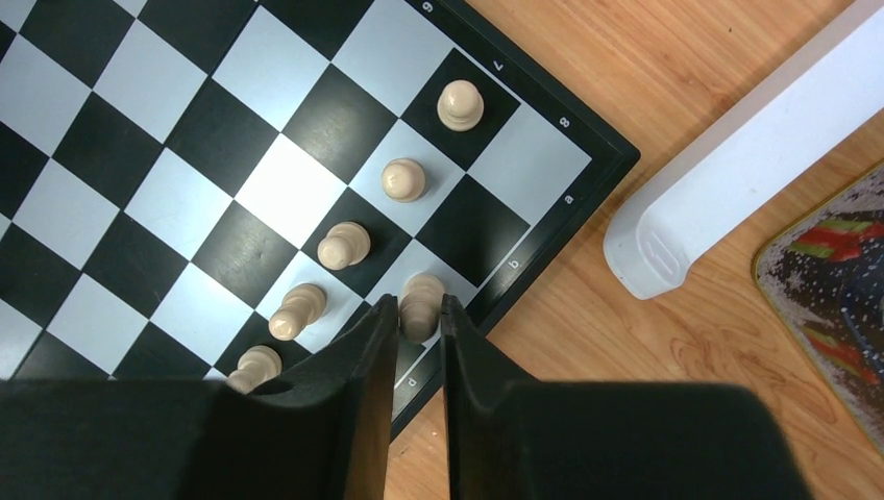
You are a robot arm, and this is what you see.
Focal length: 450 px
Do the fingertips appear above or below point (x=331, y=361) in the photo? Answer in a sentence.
In the photo, the fingertips are above point (x=331, y=361).
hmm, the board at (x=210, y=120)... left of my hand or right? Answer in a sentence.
Relative to my fingers, the board at (x=210, y=120) is on my left.
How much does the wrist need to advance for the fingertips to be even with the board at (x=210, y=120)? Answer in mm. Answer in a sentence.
Measured along the approach axis, the fingertips are short of the board at (x=210, y=120) by 62 millimeters.
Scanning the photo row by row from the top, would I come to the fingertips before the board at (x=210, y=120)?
No.
